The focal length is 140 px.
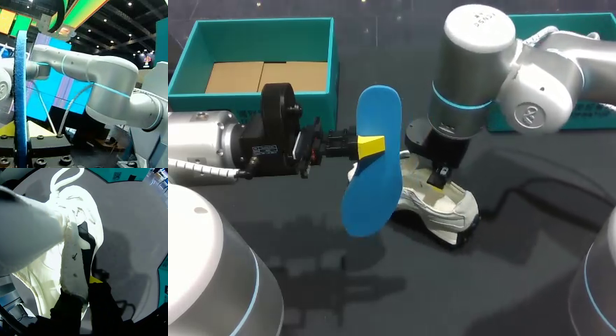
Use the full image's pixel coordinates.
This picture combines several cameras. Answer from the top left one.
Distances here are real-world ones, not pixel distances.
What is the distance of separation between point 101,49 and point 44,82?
562.8 cm

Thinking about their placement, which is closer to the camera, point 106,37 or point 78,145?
point 78,145

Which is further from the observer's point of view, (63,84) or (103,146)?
(103,146)

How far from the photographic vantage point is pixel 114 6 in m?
4.868

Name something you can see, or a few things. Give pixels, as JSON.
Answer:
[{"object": "insole", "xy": [21, 110]}]

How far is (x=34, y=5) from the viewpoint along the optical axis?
17.811 feet

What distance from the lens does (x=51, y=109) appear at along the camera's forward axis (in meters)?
2.393

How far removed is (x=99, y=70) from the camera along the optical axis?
40.3 centimetres

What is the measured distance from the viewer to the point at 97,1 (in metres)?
3.831

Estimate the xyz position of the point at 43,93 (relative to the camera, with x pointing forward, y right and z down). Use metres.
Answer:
(2.281, -0.684, 0.159)

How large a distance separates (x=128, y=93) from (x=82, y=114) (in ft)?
7.677

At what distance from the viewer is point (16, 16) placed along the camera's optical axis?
17.955 feet

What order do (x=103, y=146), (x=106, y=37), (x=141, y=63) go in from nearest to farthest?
(x=103, y=146)
(x=106, y=37)
(x=141, y=63)

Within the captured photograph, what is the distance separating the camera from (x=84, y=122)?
2.775 meters

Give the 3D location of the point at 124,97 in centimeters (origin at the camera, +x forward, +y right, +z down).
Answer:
(37.7, 11.7, 3.8)

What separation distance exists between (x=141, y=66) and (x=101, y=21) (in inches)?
164.57

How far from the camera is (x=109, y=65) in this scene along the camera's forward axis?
1.258ft

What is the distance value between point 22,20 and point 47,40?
15.243 feet
